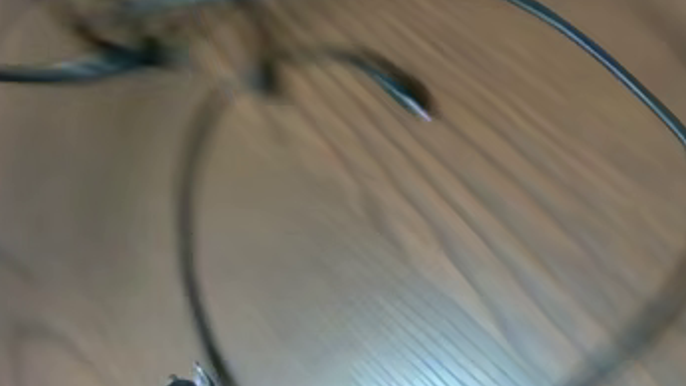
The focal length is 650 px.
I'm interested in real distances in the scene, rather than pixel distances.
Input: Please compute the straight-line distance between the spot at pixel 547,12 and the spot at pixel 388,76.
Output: Around 8.7 cm.
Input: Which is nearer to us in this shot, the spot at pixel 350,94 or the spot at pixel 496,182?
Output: The spot at pixel 496,182.
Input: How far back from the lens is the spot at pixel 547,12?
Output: Around 29.4 cm.
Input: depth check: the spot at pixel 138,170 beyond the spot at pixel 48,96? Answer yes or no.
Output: No.
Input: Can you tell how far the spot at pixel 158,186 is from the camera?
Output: Around 41.7 cm.
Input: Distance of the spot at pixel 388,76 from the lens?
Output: Around 33.7 cm.
